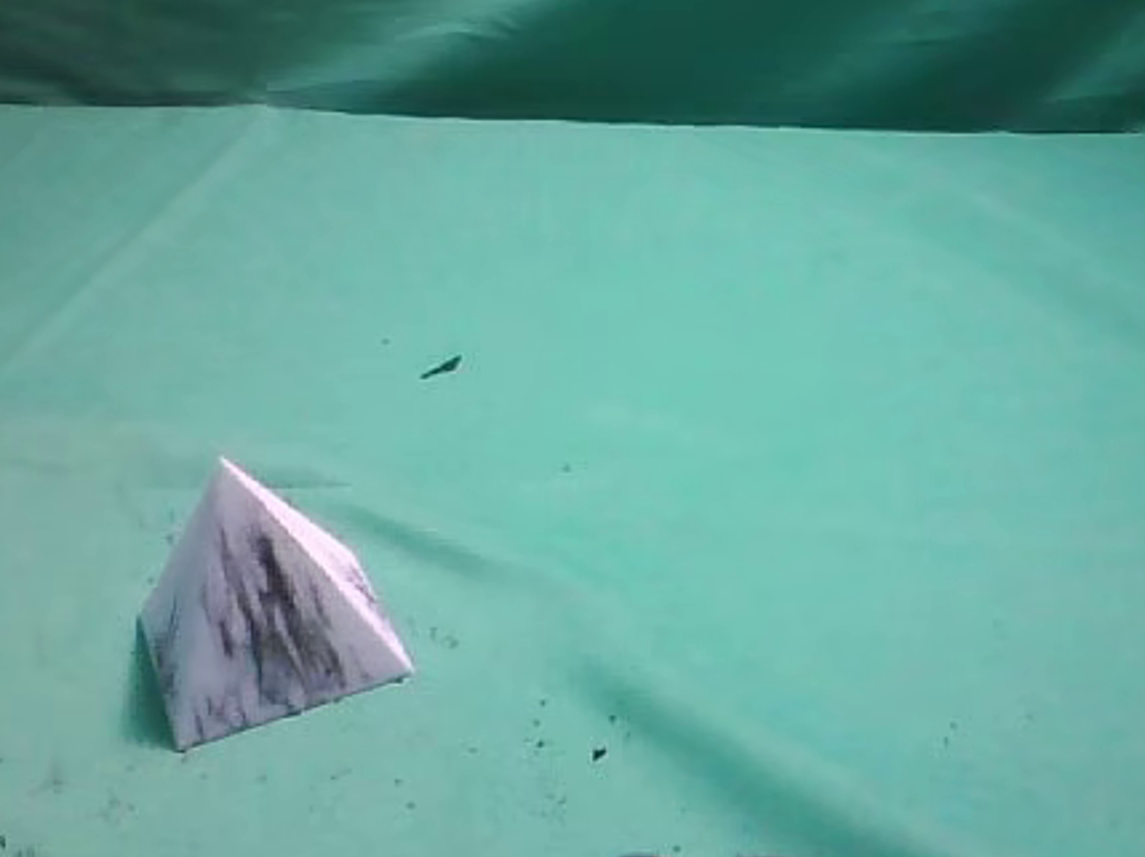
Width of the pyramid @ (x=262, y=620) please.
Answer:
Something like 0.057 meters.
